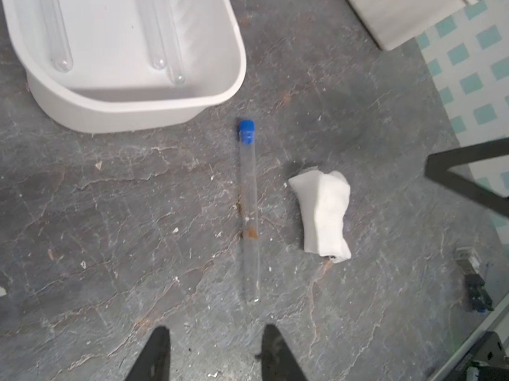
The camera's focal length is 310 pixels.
[request] Tell the distance of the fingers tips to the folded tissue seen at (x=323, y=214).
Options: 0.118 m | 0.230 m
[reply] 0.230 m
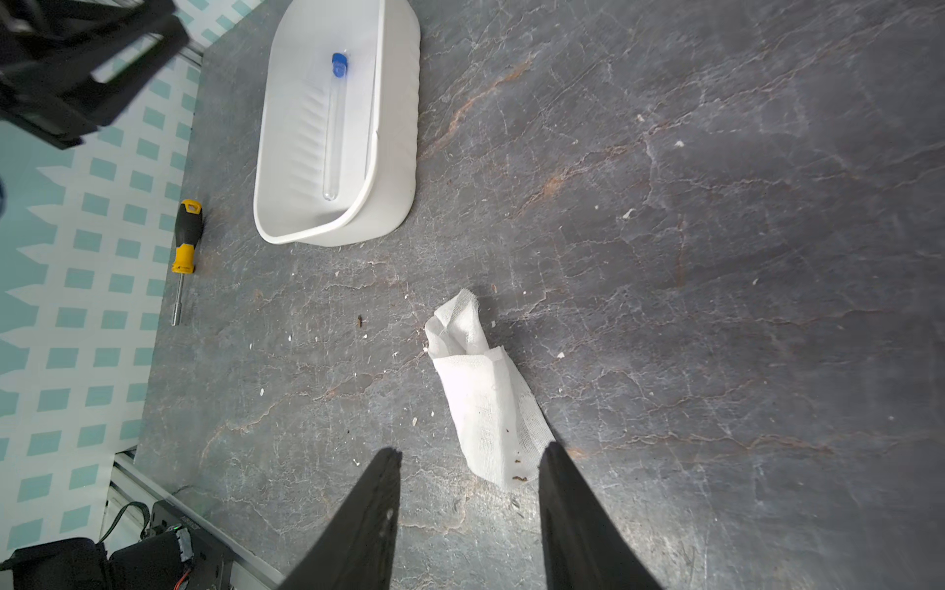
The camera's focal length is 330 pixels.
[request] Tell the distance of the fingers tips to the crumpled white gauze cloth seen at (x=480, y=389).
Options: 0.012 m | 0.025 m | 0.053 m | 0.111 m
[reply] 0.111 m
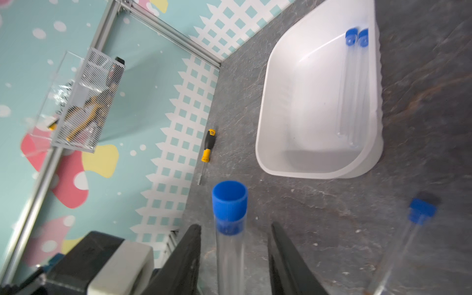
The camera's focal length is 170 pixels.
[request] Tell the distance of the fingers tips to the white tub seen at (x=281, y=102).
Options: 0.772 m | 1.296 m | 0.274 m | 0.460 m
[reply] 0.274 m
